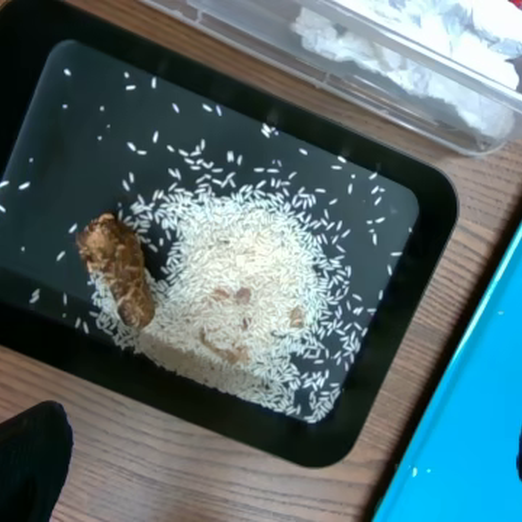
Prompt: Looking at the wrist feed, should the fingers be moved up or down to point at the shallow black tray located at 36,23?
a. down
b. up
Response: b.

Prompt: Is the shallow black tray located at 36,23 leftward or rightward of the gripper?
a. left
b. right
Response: a.

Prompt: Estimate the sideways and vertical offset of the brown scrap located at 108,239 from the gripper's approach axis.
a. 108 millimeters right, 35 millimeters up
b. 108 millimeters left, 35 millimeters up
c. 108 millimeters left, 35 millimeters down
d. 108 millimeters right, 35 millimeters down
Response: c.

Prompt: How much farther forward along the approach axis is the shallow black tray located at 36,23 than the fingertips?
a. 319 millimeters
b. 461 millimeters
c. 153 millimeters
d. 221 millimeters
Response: d.

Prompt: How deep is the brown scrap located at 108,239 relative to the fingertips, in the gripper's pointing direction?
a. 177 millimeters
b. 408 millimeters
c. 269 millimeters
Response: a.

